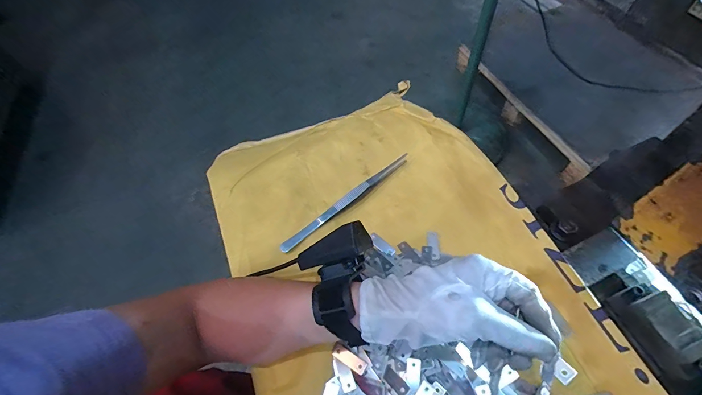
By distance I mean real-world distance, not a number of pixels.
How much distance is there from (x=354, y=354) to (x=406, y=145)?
0.261 meters

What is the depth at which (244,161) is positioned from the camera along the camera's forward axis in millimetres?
467

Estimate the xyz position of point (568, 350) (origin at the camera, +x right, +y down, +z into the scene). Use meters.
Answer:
(0.211, 0.148, 0.323)

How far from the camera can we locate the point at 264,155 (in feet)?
1.513

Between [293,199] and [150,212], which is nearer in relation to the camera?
[293,199]

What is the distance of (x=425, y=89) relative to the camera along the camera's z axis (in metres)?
1.464

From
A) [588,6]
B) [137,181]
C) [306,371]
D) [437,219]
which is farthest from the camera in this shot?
[588,6]

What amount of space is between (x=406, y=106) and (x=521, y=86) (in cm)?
107.8

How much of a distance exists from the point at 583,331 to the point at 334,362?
24.4 centimetres

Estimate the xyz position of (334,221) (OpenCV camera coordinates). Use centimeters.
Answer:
(-2.0, 2.8, 39.1)

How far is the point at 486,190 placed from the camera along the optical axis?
0.399 metres

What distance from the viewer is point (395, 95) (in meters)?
0.508

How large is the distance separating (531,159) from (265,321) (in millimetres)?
1170

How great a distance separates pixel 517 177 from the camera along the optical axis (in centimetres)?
120.2

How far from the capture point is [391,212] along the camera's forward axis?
1.313ft

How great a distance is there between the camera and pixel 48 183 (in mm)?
1234

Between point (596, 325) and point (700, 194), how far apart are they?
20.3 centimetres

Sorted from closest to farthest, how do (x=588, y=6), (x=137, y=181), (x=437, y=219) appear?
(x=437, y=219) → (x=137, y=181) → (x=588, y=6)

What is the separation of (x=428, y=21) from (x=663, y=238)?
1.924 m

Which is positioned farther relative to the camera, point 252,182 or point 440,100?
point 440,100

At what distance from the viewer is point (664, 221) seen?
193mm

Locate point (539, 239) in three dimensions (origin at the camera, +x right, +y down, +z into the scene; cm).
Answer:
(20.4, 4.6, 36.1)

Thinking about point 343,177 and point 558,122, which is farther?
point 558,122
